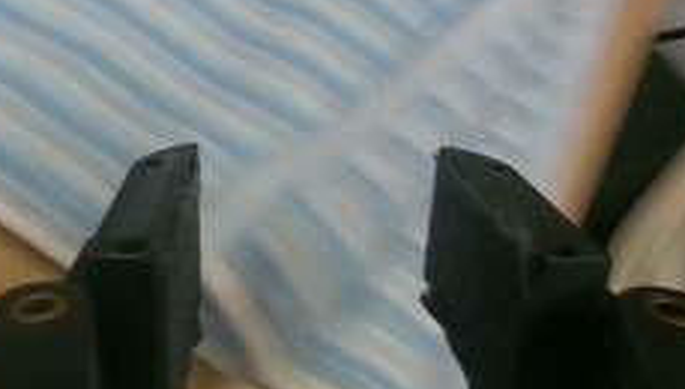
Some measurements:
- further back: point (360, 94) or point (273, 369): Point (360, 94)
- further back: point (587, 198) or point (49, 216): Point (587, 198)
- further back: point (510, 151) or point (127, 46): Point (510, 151)
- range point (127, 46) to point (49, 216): 5.9 centimetres
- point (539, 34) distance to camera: 25.7 centimetres
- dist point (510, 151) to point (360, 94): 5.5 centimetres
